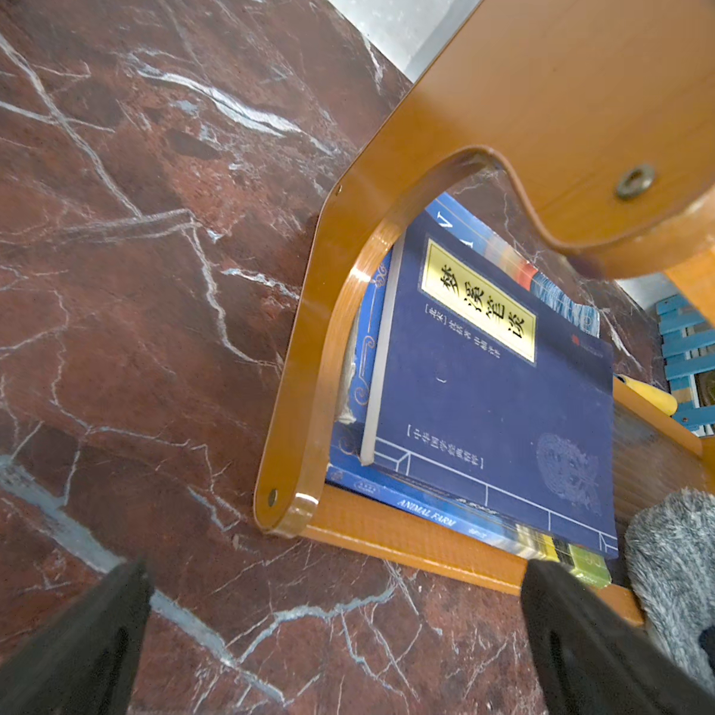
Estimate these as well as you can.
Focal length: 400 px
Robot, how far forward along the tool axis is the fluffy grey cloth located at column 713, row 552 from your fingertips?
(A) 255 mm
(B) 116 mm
(B)
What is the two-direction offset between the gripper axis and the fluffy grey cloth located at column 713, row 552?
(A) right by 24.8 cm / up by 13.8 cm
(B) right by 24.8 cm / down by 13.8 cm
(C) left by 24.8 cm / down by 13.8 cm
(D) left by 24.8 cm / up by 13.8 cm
(B)
